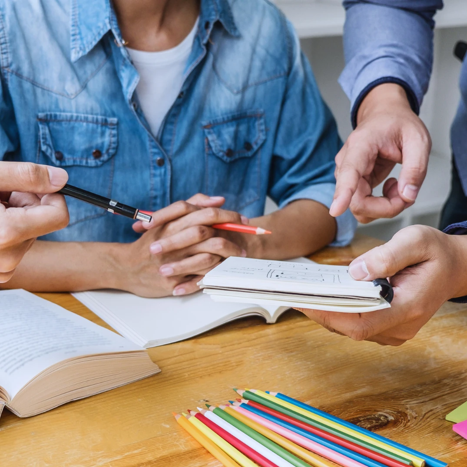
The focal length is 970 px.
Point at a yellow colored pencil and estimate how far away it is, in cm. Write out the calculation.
Position in the image: (342, 428)
Edge pixels: (245, 389), (424, 464)
Size in the image = sqrt((424 - 245)^2 + (464 - 389)^2) = 194 px
Physical size ≈ 12.4 cm
Distance from the camera = focal length * physical size / size in the image = 970 * 12.4 / 194 = 62.0 cm
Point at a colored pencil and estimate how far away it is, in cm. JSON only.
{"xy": [341, 441], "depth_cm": 64.1}
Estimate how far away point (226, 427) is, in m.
0.653
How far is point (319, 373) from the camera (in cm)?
74.2
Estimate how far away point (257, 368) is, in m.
0.748
